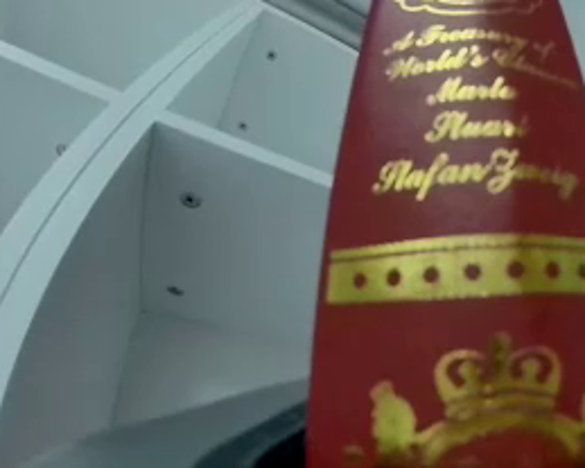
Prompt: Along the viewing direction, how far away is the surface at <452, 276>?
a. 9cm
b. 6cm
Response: b

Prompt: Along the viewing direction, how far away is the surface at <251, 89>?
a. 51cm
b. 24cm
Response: a

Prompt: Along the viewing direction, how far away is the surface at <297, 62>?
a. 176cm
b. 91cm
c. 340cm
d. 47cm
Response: d

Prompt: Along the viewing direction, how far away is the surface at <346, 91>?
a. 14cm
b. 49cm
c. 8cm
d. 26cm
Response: b

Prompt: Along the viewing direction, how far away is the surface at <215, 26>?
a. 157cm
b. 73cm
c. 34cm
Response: c

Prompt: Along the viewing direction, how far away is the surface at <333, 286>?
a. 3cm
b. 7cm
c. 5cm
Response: b

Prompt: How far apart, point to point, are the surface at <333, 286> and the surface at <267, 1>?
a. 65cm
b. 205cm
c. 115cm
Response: c

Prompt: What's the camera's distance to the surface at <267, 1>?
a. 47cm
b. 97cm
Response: b

